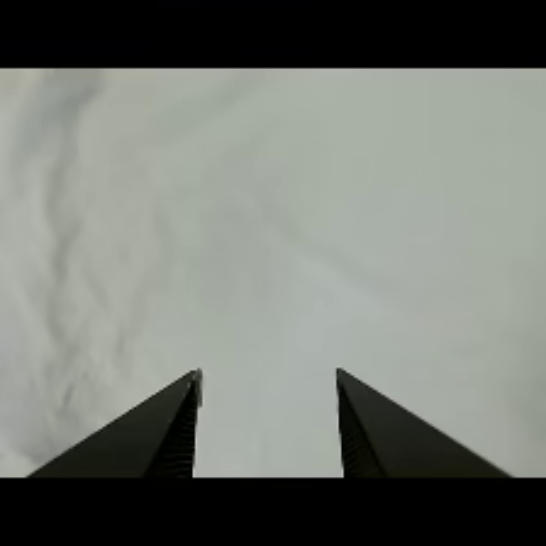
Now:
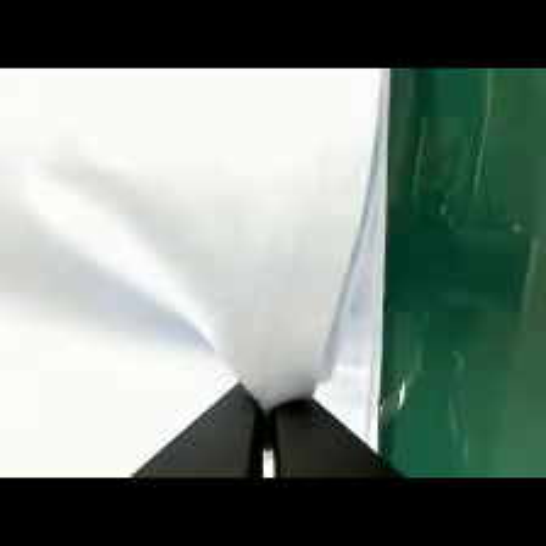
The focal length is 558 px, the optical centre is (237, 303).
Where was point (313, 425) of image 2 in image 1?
on the gripper
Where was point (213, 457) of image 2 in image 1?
on the gripper
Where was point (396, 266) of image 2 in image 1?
out of view
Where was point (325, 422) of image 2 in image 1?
on the gripper
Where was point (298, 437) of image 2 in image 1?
on the gripper
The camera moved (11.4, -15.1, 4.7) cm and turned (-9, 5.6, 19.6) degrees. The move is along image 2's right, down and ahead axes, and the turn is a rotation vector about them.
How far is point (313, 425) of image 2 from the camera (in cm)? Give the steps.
Match in image 1: it moves with the camera, so can't triangulate
Depth by eye ≈ 12.9 cm
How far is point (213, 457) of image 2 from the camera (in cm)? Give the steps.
Match in image 1: it moves with the camera, so can't triangulate
Depth by eye ≈ 11.0 cm
